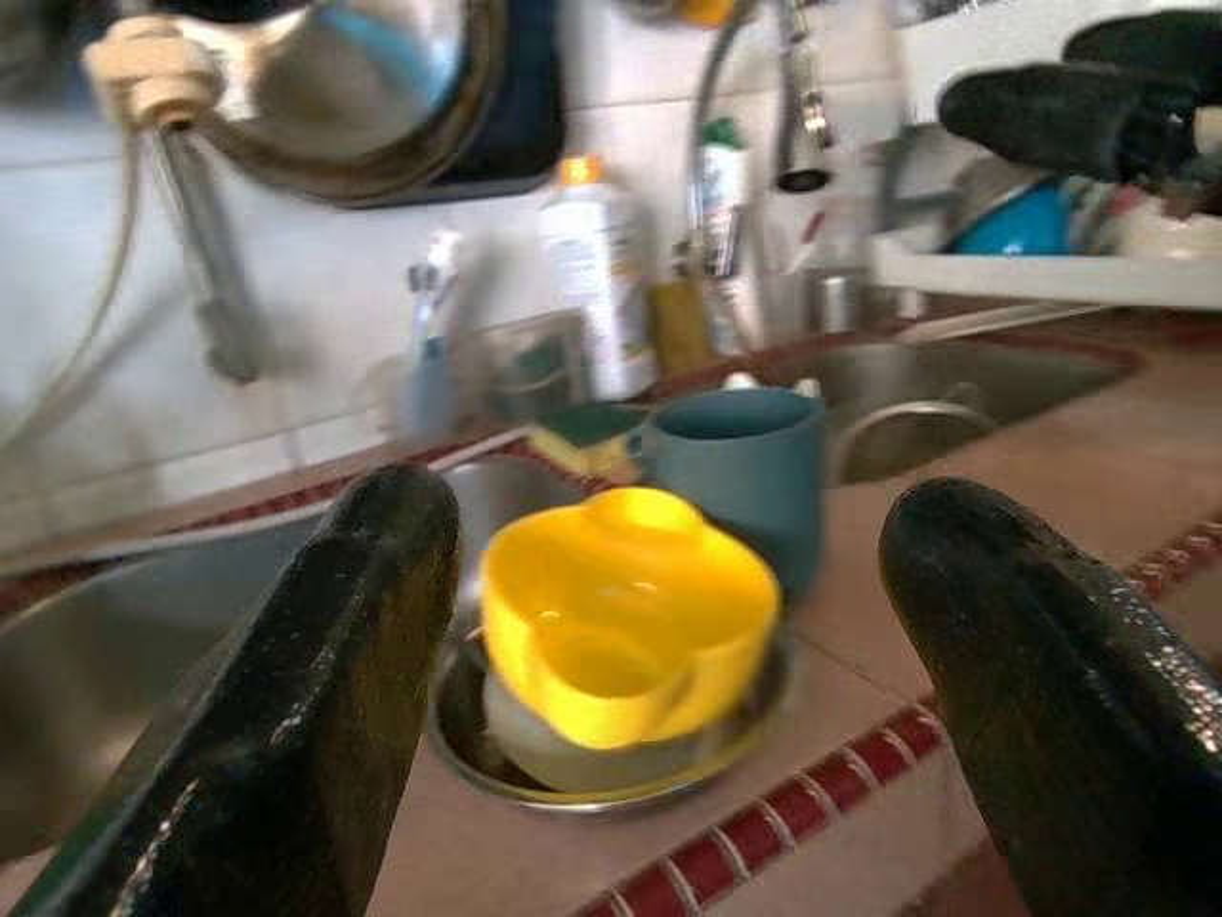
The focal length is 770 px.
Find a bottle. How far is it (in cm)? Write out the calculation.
Location: (587, 228)
Edge pixels: (559, 283), (640, 273)
Size in pixels = √((640 - 559)² + (283 - 273)²) = 82 px
True size ≈ 7.9 cm
Depth = focal length × true size / size in pixels = 770 × 7.9 / 82 = 74.2 cm
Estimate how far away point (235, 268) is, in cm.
64.2
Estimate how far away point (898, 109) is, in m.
0.987
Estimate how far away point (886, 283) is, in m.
0.910
